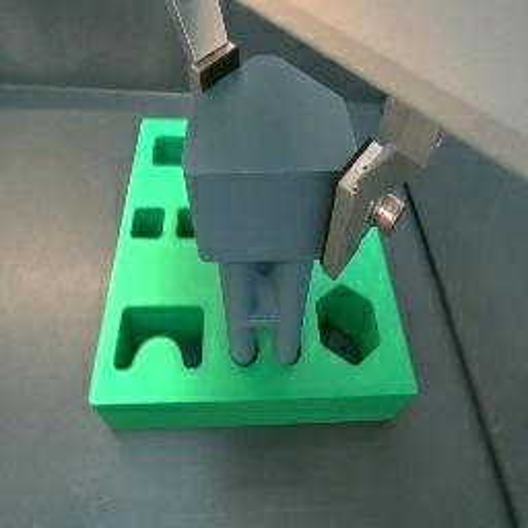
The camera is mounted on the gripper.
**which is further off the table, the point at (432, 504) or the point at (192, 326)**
The point at (192, 326).

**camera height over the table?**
Approx. 10.6 in.

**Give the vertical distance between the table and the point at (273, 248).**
Approx. 5.9 in.

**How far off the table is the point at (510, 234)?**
Approx. 2.9 in.

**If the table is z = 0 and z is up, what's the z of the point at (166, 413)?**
Approx. 1.2 in.

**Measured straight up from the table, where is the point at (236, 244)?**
Approx. 6.0 in.

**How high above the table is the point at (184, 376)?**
Approx. 2.0 in.

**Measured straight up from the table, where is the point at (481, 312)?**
Approx. 1.2 in.

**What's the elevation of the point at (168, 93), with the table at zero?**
Approx. 0.0 in.

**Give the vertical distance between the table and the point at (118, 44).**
Approx. 1.8 in.

